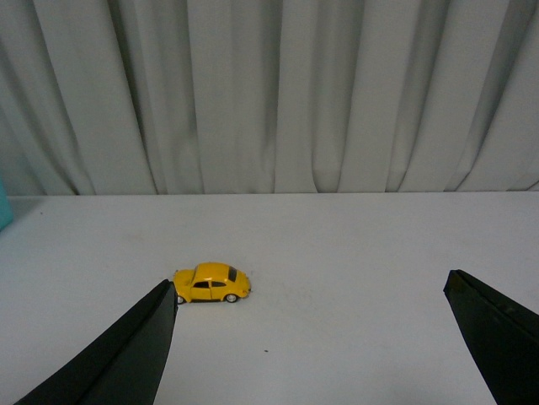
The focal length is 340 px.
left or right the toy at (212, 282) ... Left
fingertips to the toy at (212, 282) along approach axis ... 9.0 inches
